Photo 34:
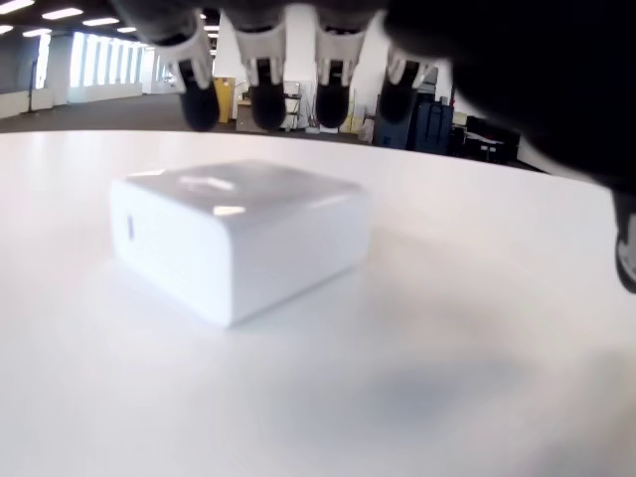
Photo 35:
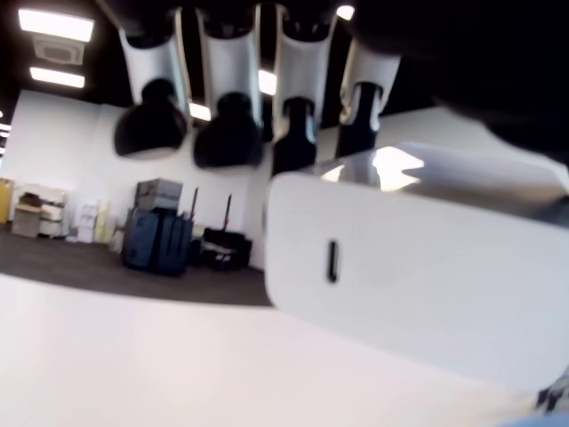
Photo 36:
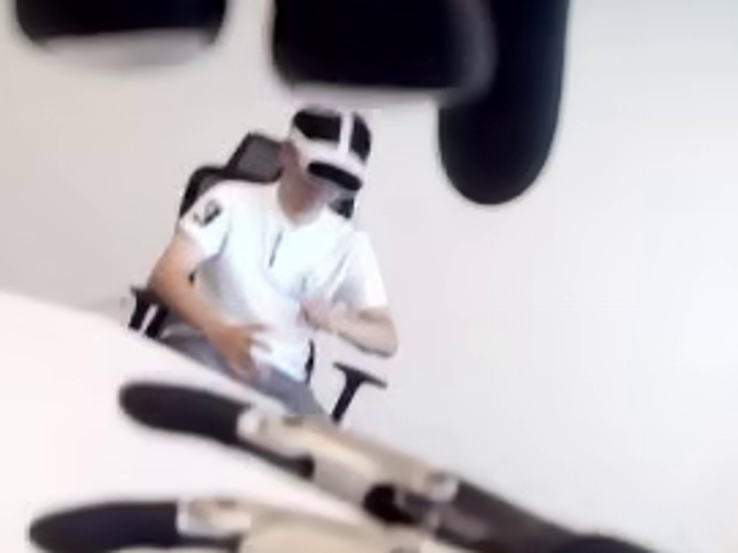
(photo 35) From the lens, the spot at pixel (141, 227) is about 452cm away.
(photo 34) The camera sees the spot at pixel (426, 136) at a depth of 454cm.
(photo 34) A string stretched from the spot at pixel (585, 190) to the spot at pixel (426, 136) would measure 437cm.
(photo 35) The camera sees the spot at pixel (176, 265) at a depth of 472cm.
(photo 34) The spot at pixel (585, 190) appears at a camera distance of 42cm.
